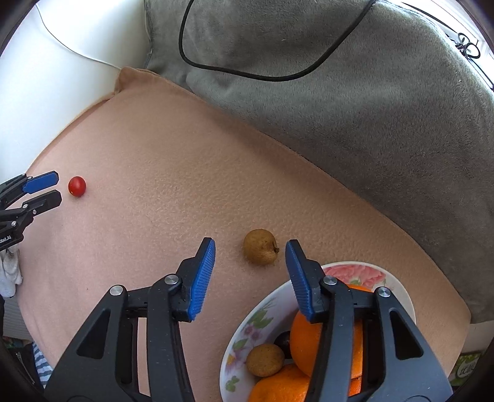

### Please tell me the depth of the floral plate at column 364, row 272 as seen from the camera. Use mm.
125 mm.

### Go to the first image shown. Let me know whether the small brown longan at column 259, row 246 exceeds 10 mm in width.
Yes.

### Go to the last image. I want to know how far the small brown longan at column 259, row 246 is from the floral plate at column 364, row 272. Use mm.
91 mm.

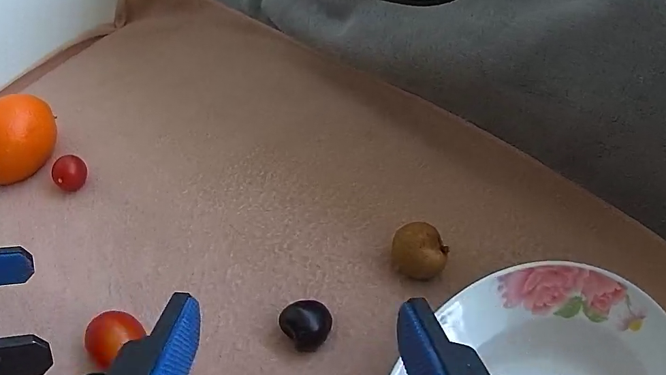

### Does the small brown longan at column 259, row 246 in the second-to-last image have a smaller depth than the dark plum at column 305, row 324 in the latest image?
Yes.

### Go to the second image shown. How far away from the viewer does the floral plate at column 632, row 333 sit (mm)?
152 mm.

